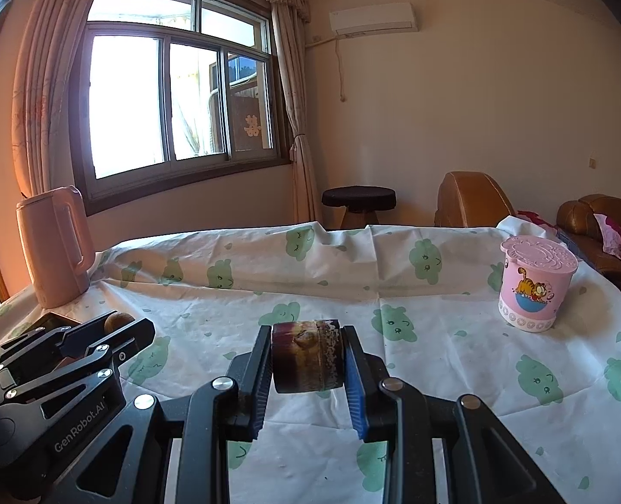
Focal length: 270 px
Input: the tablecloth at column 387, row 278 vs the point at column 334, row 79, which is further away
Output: the point at column 334, row 79
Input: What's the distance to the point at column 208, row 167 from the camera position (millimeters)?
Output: 1563 millimeters
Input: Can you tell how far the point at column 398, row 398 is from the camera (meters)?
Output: 0.068 meters
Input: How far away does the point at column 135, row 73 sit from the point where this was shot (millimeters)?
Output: 999 millimeters
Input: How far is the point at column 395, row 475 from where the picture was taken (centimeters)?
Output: 4.2 centimeters
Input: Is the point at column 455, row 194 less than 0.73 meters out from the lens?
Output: nope
